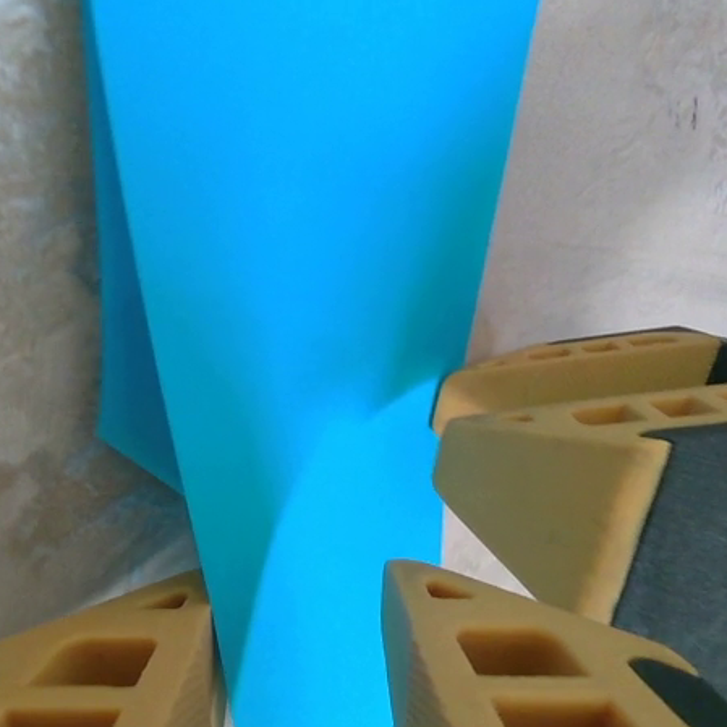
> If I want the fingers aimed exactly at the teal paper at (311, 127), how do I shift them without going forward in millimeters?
1 mm right; 61 mm up
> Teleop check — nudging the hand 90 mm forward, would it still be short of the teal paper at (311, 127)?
Nope
